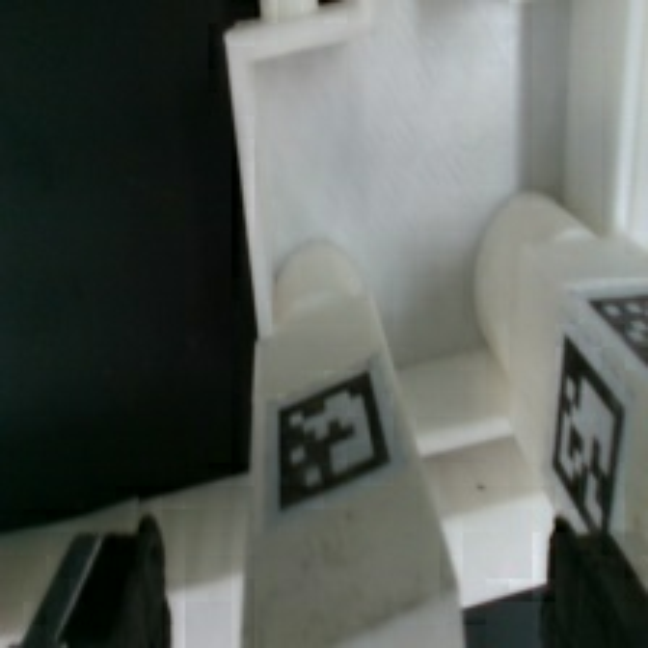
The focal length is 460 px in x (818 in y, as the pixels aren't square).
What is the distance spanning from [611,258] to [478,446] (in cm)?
4.6

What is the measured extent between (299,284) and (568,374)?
6.8cm

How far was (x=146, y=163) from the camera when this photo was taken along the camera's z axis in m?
0.14

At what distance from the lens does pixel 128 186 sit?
5.33 inches

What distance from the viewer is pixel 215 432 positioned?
0.509ft

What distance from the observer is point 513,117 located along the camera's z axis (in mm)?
140

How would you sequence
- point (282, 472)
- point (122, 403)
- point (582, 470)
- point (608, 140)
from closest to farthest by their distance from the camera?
point (282, 472) → point (582, 470) → point (608, 140) → point (122, 403)

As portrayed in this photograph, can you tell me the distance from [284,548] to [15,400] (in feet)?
0.39

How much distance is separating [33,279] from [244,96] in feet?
0.26

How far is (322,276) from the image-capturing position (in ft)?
0.42

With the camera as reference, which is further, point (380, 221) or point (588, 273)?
point (380, 221)

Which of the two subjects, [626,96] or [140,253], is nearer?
[626,96]

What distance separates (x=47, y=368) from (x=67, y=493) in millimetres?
26

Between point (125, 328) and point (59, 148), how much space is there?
35 millimetres

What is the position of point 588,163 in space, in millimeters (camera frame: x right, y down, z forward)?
(76, -26, 134)

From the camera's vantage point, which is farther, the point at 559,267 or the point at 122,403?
the point at 122,403

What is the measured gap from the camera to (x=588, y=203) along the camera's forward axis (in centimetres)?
13.6

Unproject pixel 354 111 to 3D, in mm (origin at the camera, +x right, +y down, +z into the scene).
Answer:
(8, -35, 135)

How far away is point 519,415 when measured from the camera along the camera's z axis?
0.431ft

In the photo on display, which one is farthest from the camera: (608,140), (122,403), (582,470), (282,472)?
(122,403)

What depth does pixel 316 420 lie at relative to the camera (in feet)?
0.29

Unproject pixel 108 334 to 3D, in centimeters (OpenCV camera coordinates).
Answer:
(-6.9, 0.3, 14.4)

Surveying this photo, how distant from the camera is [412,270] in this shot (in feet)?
0.48
